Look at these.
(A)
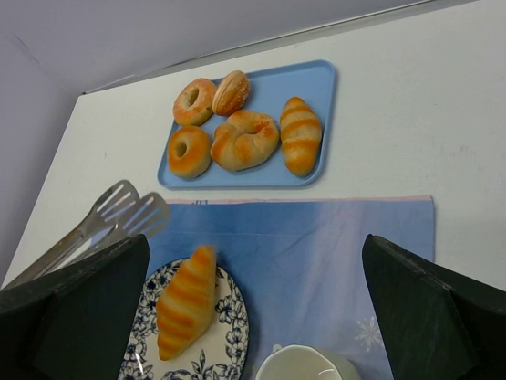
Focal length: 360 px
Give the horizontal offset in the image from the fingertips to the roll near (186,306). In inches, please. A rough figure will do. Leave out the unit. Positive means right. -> -3
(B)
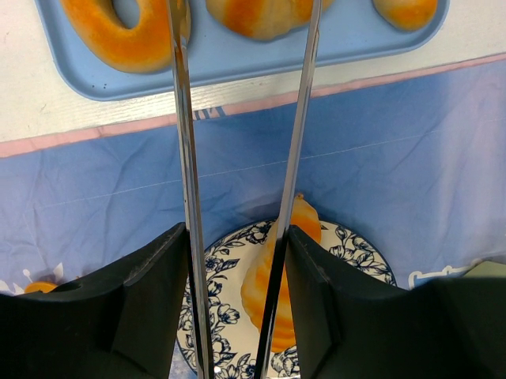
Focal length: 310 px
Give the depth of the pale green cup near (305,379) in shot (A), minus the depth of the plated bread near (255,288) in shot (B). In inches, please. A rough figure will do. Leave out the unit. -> 4
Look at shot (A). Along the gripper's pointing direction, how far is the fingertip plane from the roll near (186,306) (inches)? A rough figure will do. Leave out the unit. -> 4
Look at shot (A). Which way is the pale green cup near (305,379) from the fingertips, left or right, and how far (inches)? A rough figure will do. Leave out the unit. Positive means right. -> 2
